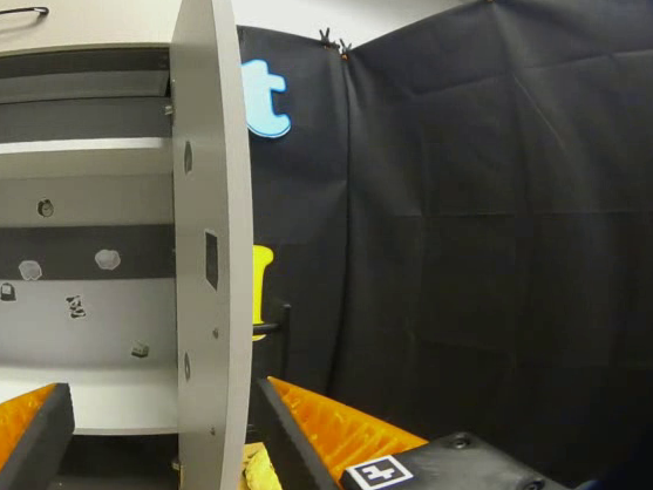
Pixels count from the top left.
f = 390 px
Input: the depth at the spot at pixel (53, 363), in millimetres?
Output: Maybe 571 millimetres.
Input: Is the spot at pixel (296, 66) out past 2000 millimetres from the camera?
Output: no
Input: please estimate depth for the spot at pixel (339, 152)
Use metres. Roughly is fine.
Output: Depth: 1.13 metres.
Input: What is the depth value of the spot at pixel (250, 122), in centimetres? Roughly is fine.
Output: The depth is 94 centimetres.
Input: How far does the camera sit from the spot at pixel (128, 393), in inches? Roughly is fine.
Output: 21 inches, roughly.
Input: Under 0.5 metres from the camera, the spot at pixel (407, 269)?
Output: no
